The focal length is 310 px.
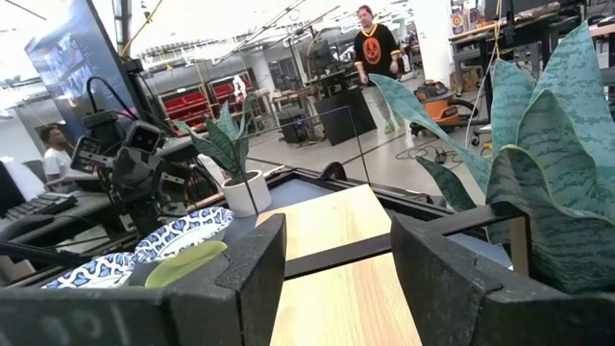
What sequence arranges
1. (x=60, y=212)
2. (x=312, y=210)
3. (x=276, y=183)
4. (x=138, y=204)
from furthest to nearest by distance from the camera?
(x=60, y=212) → (x=276, y=183) → (x=138, y=204) → (x=312, y=210)

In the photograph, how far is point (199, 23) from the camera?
447.9 cm

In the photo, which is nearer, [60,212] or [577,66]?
[577,66]

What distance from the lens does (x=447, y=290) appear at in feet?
0.23

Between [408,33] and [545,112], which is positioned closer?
[545,112]

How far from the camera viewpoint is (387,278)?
304 millimetres

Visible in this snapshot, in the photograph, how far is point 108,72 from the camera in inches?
46.35

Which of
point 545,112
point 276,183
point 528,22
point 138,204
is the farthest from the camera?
point 528,22

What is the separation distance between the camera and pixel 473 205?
7.51 inches

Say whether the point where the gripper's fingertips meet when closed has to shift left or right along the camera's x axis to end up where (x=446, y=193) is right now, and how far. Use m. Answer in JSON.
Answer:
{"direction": "right", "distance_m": 0.077}

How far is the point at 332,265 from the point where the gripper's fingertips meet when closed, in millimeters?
16

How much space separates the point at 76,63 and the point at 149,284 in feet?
4.25

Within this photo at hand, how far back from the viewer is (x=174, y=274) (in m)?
0.48

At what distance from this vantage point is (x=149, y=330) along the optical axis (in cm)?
3.6

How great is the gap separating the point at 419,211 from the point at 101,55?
4.152ft

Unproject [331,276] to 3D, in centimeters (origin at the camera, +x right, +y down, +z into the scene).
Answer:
(2.2, 10.7, 33.5)

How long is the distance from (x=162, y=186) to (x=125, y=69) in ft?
2.60

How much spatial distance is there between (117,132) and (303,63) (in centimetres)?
461.0

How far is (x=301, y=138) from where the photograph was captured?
16.762ft

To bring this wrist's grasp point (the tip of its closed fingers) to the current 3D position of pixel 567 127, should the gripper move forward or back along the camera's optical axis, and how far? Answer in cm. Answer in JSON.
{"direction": "forward", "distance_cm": 6.9}

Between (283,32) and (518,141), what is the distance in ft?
16.96

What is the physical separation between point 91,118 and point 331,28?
186.29 inches

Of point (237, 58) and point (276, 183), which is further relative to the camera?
point (237, 58)

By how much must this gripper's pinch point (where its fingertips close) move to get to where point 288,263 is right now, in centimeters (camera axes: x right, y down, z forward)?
(-1.9, 1.5, 1.2)

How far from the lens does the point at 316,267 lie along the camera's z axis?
115 millimetres

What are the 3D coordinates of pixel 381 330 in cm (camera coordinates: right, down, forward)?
(5.6, 12.2, 24.7)

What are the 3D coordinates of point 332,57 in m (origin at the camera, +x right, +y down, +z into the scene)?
(0.345, -1.829, 4.784)
